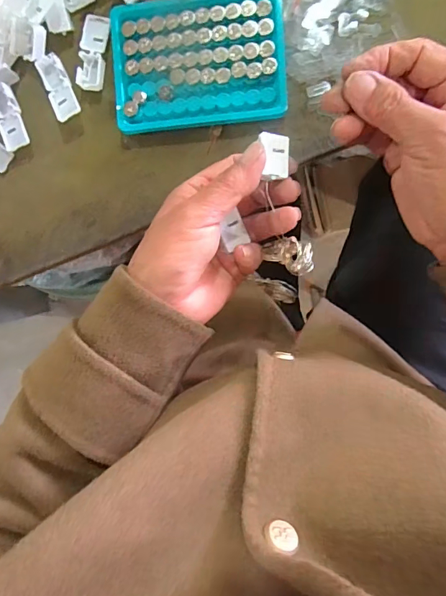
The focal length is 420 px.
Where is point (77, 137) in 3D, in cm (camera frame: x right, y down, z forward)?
(-11.9, -13.2, 34.2)

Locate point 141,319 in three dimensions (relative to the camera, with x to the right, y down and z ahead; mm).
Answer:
(-48, 13, 247)

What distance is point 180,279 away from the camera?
9.69 inches

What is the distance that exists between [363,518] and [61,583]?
0.123 metres

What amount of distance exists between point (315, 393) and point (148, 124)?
23.6 cm

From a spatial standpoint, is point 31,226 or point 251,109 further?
point 31,226

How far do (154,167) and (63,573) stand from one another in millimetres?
271

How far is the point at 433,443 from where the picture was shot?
0.672ft

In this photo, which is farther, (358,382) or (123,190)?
(123,190)

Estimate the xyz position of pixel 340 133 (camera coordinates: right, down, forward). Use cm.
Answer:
(6.8, -9.6, 24.4)

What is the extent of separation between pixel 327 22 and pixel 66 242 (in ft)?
0.866

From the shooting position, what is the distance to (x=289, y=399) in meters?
0.229

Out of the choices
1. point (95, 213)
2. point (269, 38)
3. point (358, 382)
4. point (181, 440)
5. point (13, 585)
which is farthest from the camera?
point (95, 213)

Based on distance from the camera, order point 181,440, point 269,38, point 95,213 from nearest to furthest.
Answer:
point 181,440 < point 269,38 < point 95,213

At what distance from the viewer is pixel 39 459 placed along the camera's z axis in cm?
25.2

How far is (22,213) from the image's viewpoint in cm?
34.8

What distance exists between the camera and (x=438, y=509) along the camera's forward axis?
0.561 ft

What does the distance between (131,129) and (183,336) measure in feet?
0.569

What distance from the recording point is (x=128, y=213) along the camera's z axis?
339 mm

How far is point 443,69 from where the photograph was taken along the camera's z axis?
0.223 m

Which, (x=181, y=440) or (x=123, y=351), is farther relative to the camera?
(x=123, y=351)

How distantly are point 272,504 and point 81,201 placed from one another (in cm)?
26.7

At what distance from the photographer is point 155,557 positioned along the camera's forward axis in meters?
0.181
